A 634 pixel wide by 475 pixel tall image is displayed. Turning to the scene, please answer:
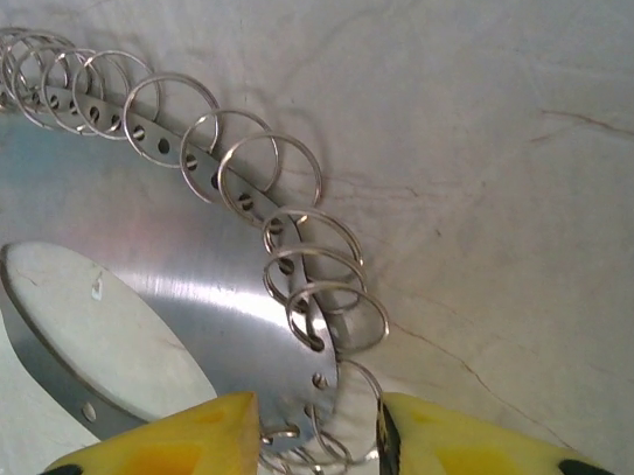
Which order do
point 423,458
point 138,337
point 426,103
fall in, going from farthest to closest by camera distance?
point 138,337 > point 426,103 > point 423,458

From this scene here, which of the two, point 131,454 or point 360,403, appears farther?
point 360,403

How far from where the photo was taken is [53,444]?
0.19 metres

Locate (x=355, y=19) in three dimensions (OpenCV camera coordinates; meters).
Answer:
(0.008, -0.043, 0.091)

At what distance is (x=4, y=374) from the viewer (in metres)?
0.20

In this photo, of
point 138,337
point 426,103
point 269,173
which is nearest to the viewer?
point 426,103

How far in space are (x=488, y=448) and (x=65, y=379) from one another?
160mm

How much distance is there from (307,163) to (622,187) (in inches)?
2.35

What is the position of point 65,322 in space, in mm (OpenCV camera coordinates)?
(-92, 31, 165)

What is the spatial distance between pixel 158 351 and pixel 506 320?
0.339ft

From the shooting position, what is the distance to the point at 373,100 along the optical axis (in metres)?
0.09

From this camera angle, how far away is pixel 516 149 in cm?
8.2

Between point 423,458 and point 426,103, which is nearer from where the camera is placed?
point 423,458

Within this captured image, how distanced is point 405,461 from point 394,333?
0.04 metres

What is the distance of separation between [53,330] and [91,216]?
5.9 cm

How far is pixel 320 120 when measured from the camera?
99mm

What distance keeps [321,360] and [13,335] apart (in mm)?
149

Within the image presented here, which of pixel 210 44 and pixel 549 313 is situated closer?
pixel 549 313

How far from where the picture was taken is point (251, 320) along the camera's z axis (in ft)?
0.38

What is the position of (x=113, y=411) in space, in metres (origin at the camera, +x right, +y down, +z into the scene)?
(-0.071, 0.061, 0.159)

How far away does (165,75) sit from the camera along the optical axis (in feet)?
0.39

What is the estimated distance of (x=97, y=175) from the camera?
0.447 ft

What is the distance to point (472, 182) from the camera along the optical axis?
0.09 meters
